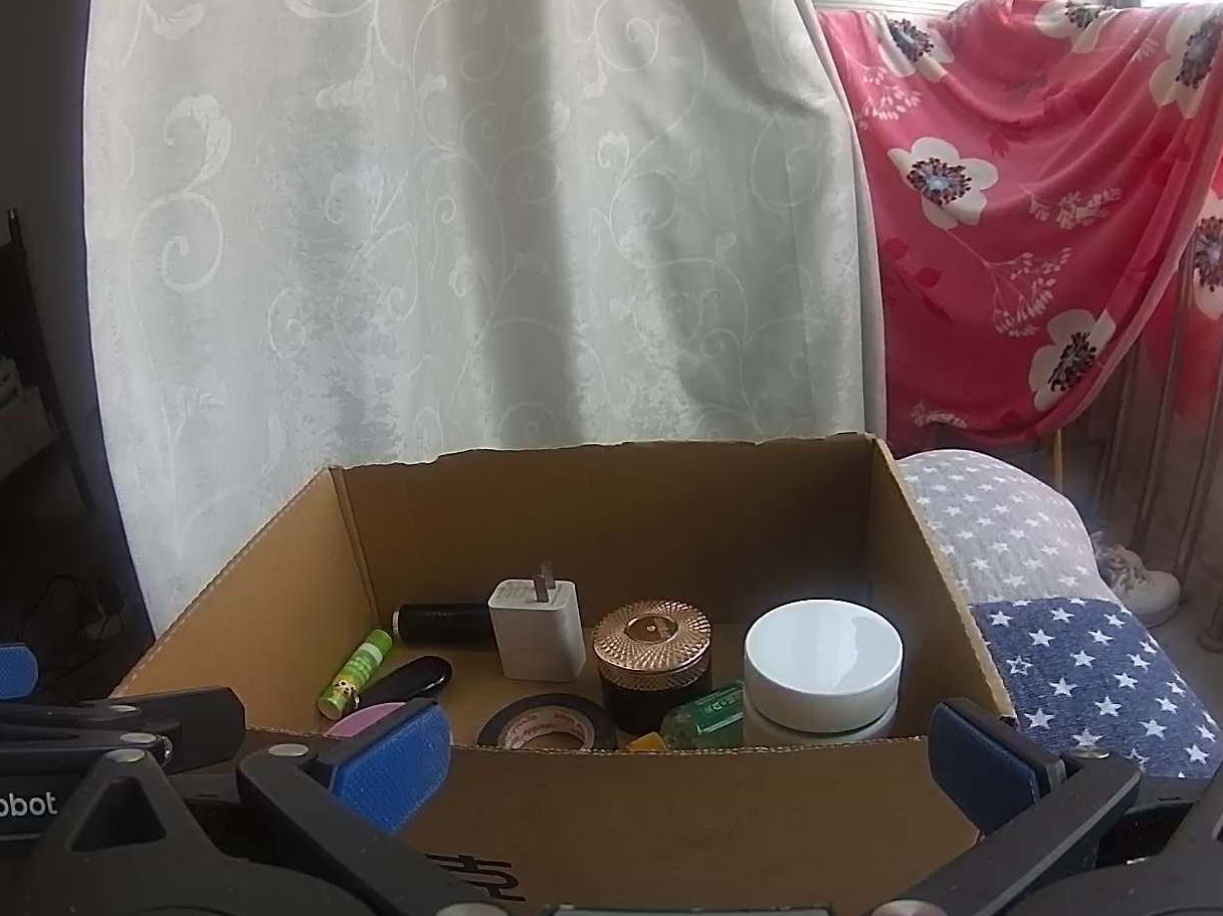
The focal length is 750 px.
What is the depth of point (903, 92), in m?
1.322
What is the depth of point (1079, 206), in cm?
104.8
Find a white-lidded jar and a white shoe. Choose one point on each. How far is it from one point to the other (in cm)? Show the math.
White-lidded jar: pixel (824, 671), depth: about 22.5 cm
White shoe: pixel (1141, 586), depth: about 107.7 cm
Offset across the image: about 70.0 cm
Depth offset = 107.7 - 22.5 = 85.2 cm
Distance = sqrt(offset across the image^2 + depth offset^2) = sqrt(70.0^2 + 85.2^2) = 110.3 cm
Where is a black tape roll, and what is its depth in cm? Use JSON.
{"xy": [548, 723], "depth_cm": 34.3}
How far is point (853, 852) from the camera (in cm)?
21.1
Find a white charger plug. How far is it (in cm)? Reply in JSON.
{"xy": [538, 631], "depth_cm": 36.7}
